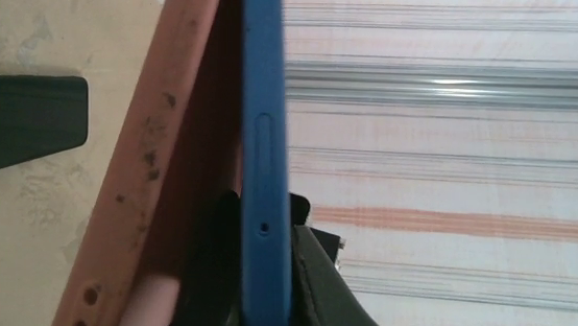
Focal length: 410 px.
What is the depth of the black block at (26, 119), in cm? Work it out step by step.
Physical span: about 7.4 cm
Edges: (26, 75), (26, 161)
Span in pixels = 161 - 75 = 86 px
Distance = focal length * physical span / span in pixels = 410 * 7.4 / 86 = 35.3 cm
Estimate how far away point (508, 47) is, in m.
0.67
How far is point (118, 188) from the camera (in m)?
0.07
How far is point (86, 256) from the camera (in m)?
0.07
